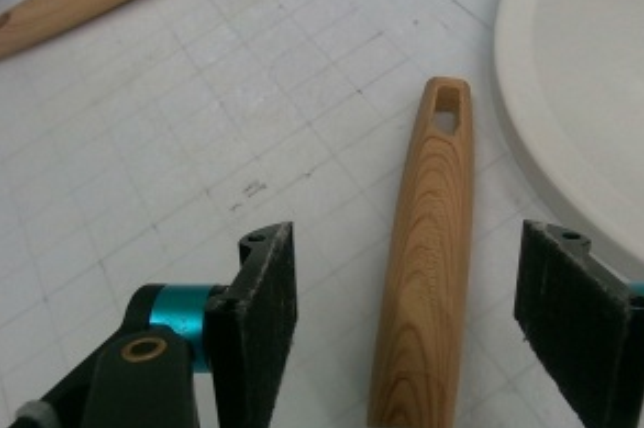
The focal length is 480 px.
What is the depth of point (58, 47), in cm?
23.8
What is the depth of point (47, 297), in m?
0.178
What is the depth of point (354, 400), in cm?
14.0
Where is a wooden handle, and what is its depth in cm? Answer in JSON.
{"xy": [418, 354], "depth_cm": 11.8}
